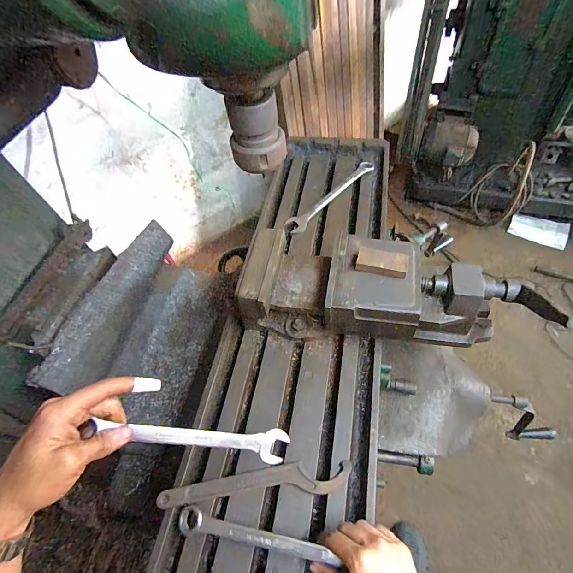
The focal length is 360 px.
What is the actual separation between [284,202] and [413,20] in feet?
6.359

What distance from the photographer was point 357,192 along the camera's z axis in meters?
0.801

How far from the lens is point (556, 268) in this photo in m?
1.685

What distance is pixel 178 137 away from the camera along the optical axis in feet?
5.156

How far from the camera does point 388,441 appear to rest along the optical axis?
24.95 inches

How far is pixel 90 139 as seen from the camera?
1365 mm

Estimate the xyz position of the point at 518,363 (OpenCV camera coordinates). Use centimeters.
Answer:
(97.5, 32.6, 144.6)

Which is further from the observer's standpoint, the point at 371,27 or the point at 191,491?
the point at 371,27

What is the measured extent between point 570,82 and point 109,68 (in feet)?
6.101

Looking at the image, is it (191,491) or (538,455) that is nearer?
(191,491)

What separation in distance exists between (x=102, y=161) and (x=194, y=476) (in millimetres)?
1343

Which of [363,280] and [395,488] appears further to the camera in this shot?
[395,488]

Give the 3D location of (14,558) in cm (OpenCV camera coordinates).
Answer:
(-22.3, 22.4, 29.9)

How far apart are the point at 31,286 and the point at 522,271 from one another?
191.0cm

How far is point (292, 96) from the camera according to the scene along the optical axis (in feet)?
4.838

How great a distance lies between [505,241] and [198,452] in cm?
187.6

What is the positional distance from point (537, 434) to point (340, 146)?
853mm

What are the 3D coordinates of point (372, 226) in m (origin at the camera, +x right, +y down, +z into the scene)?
(0.187, -0.129, 0.766)

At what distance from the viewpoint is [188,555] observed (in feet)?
1.403

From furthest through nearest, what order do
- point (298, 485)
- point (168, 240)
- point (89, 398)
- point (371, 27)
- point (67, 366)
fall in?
point (371, 27) > point (168, 240) > point (67, 366) > point (298, 485) > point (89, 398)

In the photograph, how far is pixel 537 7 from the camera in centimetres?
138.7

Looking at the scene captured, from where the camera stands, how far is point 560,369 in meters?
1.388

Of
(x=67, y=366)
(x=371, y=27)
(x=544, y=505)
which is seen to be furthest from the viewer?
(x=371, y=27)
